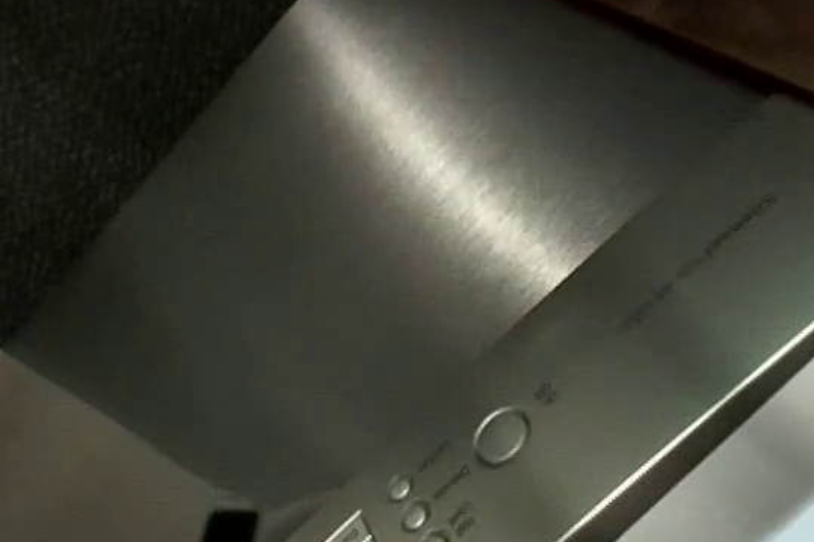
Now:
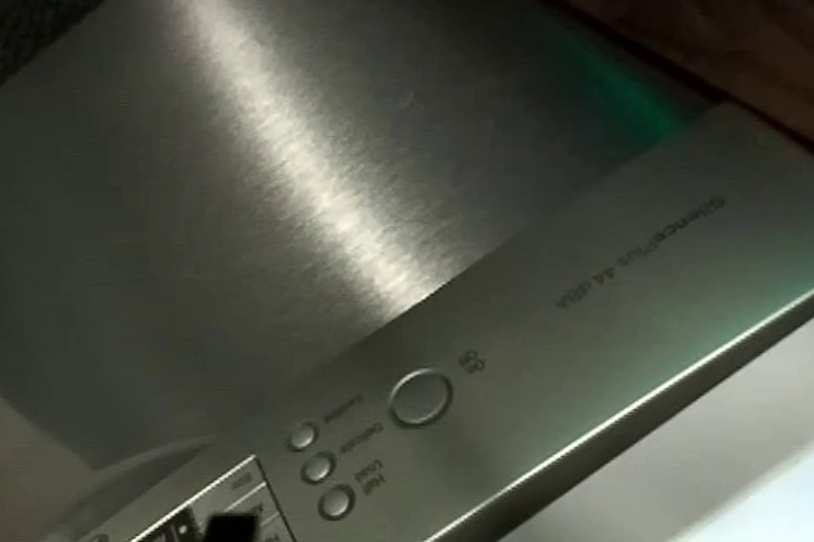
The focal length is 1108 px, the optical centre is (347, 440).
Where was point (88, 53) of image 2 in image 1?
[211, 141]
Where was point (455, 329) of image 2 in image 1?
[531, 363]
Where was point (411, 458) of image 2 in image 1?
[496, 498]
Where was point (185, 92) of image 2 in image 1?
[292, 166]
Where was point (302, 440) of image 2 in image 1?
[400, 491]
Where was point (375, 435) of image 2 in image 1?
[463, 479]
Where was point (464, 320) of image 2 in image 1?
[539, 353]
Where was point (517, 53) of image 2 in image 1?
[579, 78]
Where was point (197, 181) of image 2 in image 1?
[305, 251]
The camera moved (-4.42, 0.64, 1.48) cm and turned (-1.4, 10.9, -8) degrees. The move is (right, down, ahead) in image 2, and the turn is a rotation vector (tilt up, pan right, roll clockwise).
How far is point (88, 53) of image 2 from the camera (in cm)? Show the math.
Same point in image 1: (211, 141)
Lens distortion: small
With the camera's turn undone = (211, 141) rotated by (1.4, -10.9, 8) degrees = (36, 67)
Shift in x = 36 − 88 = -52 px
Pixels from centre = 36 − 347 = -311 px
Depth = (focal length × move right − pixels from centre × move ahead) / shift = (1108 × (-4.42) − (-311) × 1.48) / (-52) = (-4897.36 − (-460.28)) / (-52) = -4437.08 / (-52) = 85.3 cm
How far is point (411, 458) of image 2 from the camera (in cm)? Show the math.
Same point in image 1: (496, 498)
Lens distortion: small
With the camera's turn undone = (496, 498) rotated by (1.4, -10.9, 8) degrees = (277, 476)
Shift in x = 277 − 411 = -134 px
Pixels from centre = 277 − 347 = -70 px
Depth = (focal length × move right − pixels from centre × move ahead) / shift = (1108 × (-4.42) − (-70) × 1.48) / (-134) = (-4897.36 − (-103.6)) / (-134) = -4793.76 / (-134) = 35.8 cm
